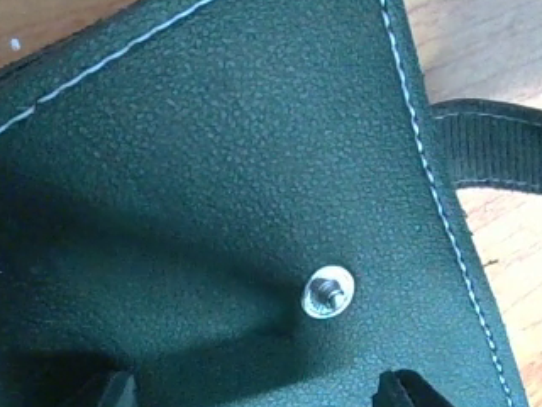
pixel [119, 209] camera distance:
7.9 cm
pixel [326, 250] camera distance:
9.6 cm
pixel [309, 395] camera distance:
10.5 cm
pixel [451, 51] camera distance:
14.2 cm
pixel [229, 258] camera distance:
8.9 cm
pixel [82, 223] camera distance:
7.7 cm
